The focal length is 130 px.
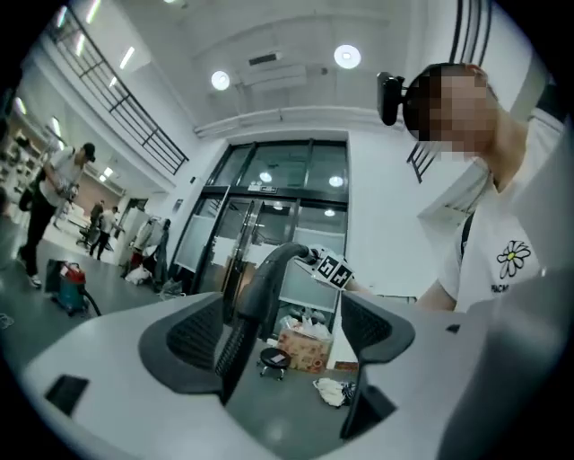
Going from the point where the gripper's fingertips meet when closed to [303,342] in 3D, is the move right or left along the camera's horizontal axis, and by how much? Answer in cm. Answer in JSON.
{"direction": "right", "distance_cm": 21.8}

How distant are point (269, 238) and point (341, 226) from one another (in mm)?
1348

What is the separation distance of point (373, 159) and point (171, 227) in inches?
187.67

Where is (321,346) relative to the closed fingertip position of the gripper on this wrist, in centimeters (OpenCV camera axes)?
(43.5, 139.7, 119.6)

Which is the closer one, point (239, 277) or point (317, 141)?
point (239, 277)

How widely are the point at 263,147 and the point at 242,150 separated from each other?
73.0cm

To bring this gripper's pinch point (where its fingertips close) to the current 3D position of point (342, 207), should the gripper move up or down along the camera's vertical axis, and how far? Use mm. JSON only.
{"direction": "up", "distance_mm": 443}

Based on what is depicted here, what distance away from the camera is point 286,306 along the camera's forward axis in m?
2.13

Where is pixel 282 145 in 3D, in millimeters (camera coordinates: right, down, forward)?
(-64, -2422, 3637)

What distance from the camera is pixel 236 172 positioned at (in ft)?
11.75

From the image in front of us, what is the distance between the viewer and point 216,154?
357.5 cm

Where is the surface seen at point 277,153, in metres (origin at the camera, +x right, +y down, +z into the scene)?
(-0.213, -2.090, 3.541)

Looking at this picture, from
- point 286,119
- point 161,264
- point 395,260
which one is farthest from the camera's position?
point 286,119

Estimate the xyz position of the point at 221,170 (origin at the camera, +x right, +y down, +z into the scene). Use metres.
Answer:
(-1.944, -1.756, 3.778)

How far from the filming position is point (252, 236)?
2.58 metres

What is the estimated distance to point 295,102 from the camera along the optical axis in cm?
321.6

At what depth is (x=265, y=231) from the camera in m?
2.58

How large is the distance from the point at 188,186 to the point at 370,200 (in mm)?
4268

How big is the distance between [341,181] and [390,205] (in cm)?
120.8

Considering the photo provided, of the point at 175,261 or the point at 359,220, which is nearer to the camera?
the point at 359,220

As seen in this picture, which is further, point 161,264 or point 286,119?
point 286,119

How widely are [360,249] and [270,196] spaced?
1981mm

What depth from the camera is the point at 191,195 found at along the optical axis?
3.06 metres

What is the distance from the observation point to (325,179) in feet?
9.52

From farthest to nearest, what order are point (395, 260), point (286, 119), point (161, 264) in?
1. point (286, 119)
2. point (161, 264)
3. point (395, 260)

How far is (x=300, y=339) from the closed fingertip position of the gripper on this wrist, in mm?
1835

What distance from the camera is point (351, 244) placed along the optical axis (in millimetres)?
1847
